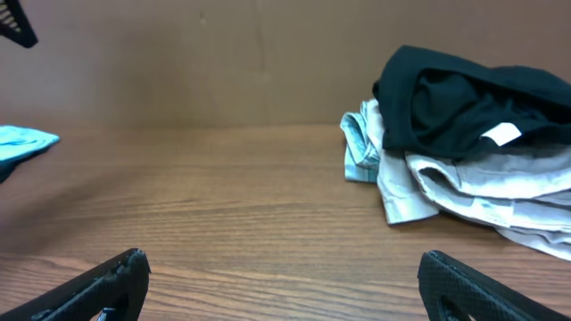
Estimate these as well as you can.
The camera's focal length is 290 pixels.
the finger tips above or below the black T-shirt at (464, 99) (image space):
Below.
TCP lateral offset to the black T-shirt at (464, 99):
21.2 cm right.
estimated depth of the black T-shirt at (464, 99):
33.8 cm.
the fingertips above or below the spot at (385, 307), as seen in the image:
Above.
